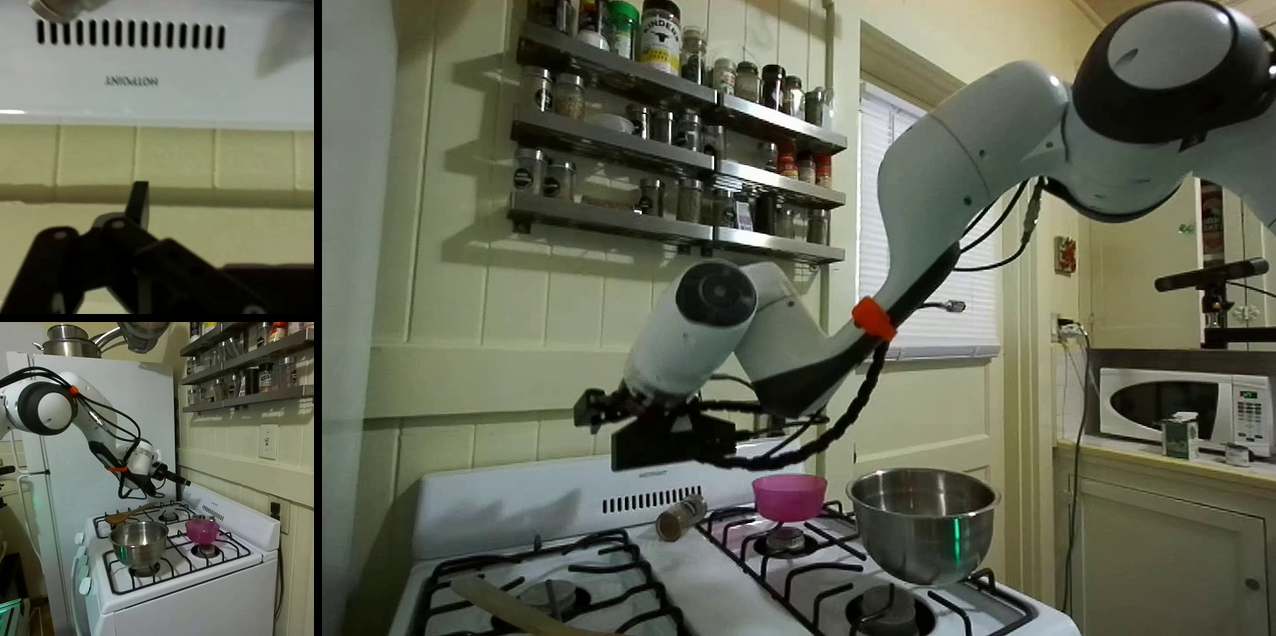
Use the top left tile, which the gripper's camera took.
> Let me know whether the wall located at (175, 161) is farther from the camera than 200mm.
yes
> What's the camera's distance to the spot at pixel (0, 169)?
34.1cm
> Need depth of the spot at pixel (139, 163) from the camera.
33.1cm
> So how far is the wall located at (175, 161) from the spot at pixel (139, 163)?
3.7cm
